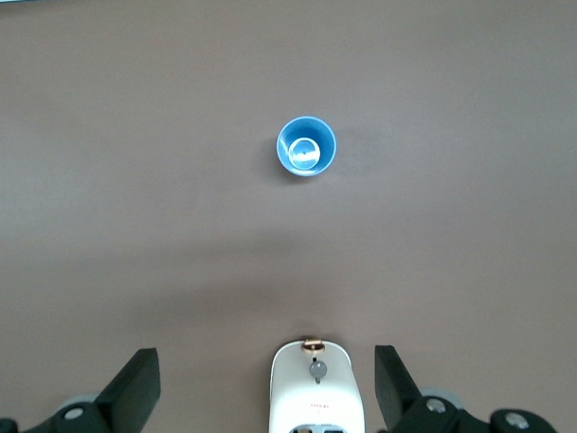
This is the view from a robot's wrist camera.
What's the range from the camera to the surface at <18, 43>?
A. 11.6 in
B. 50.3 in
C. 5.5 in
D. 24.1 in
D
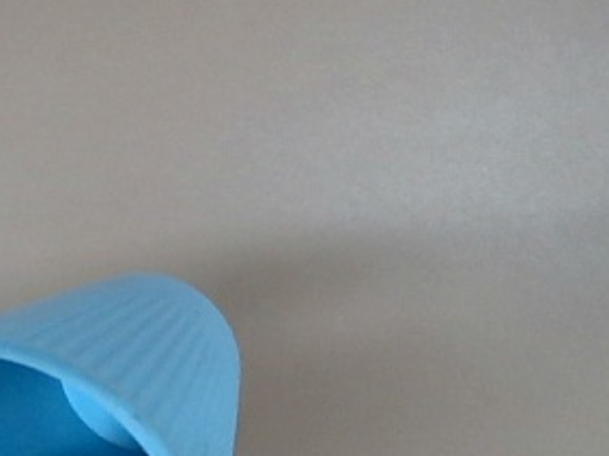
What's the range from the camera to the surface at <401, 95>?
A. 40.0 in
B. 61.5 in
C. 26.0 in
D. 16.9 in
D
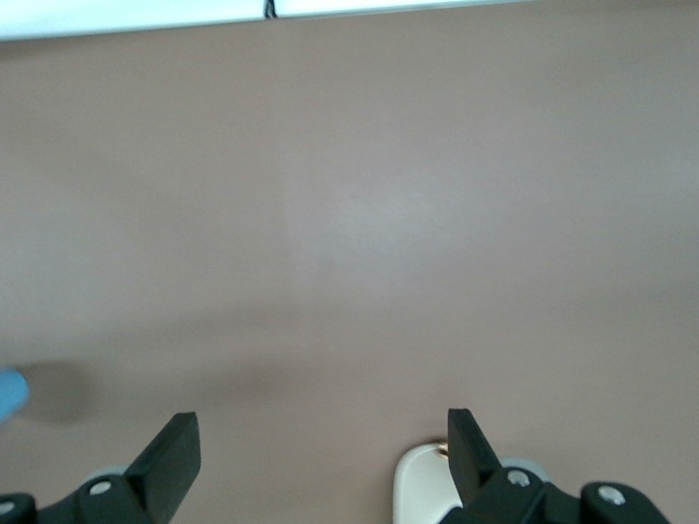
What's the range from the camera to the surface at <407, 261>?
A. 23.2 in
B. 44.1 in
A
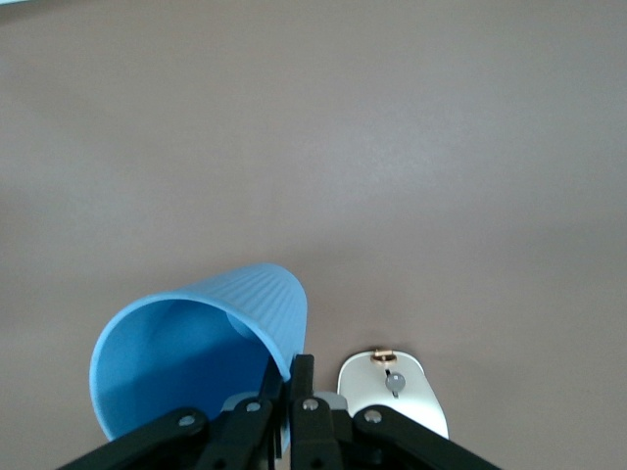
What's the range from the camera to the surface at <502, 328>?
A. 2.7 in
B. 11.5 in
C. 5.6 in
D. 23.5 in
D
